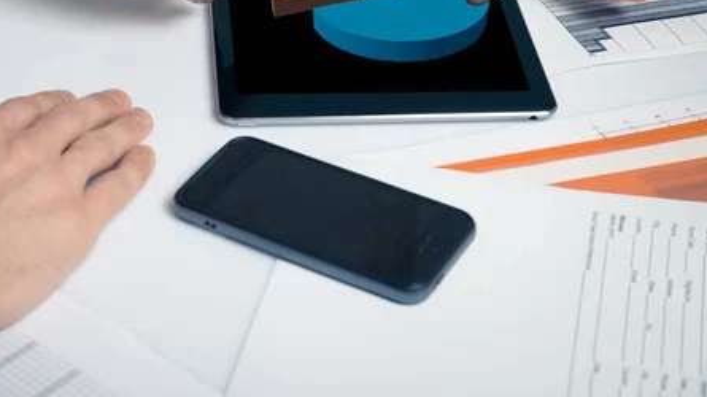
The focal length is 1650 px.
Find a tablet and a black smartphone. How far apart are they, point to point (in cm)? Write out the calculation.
Tablet: pixel (374, 23), depth ≈ 71.8 cm
Black smartphone: pixel (328, 219), depth ≈ 62.8 cm
Difference in the image plane ≈ 8.2 cm
Depth difference = 71.8 − 62.8 = 9.0 cm
Distance = √(difference in the image plane² + depth difference²) = √(8.2² + 9.0²) = 12.2 cm
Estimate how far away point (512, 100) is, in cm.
68.9
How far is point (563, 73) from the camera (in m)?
0.713
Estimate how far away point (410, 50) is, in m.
0.709
